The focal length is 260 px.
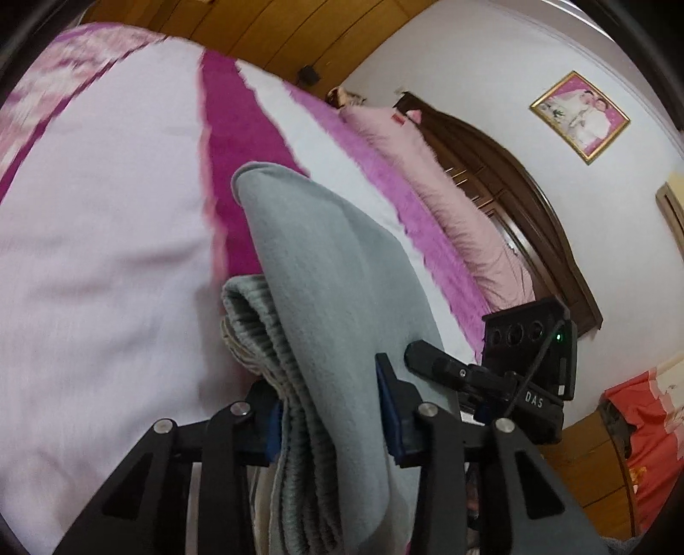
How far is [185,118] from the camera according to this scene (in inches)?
10.16

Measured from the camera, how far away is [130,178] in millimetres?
160

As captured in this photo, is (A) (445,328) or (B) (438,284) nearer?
(A) (445,328)

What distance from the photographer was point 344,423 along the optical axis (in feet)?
0.248

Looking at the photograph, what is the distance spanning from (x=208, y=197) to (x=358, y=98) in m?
1.931

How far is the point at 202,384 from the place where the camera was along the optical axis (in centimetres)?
13.2

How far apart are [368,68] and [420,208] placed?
2.214m

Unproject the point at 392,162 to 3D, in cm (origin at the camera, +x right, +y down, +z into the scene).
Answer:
(28.2, -59.1, 106.6)

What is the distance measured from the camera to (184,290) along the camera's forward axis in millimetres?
155

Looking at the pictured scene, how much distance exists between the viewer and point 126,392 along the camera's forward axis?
0.319ft

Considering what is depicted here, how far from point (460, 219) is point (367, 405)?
3.329 feet

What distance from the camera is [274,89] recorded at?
0.738m

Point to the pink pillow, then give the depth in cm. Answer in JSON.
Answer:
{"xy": [449, 188], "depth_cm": 103.9}

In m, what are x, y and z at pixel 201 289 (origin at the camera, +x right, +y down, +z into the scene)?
(-0.089, -0.001, 0.166)

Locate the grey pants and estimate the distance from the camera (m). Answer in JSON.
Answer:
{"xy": [334, 299], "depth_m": 0.097}

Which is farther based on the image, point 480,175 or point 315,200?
point 480,175

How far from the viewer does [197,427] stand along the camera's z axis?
68 mm

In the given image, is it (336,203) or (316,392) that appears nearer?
(316,392)

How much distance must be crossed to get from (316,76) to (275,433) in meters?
2.886
